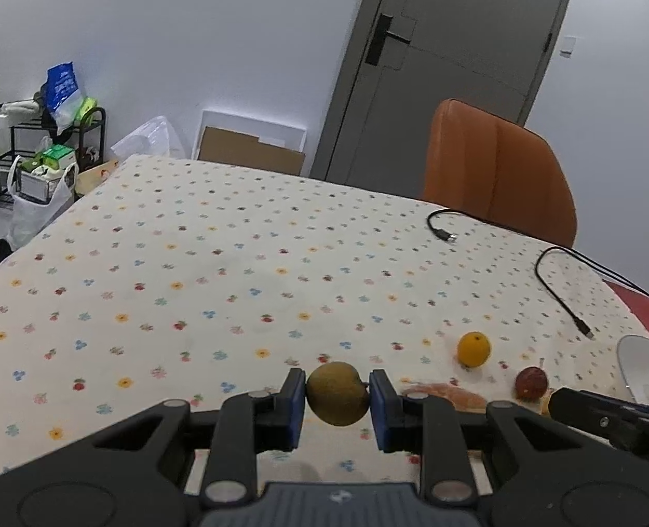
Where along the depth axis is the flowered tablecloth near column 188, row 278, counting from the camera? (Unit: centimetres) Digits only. 26.1
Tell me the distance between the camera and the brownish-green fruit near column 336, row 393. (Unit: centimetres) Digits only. 13.2
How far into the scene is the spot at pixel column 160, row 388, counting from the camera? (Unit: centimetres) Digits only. 17.8
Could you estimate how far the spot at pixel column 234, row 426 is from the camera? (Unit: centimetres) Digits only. 8.3
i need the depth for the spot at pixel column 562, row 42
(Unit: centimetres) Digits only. 130.5
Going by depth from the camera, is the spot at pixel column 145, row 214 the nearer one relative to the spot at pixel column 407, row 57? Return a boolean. true
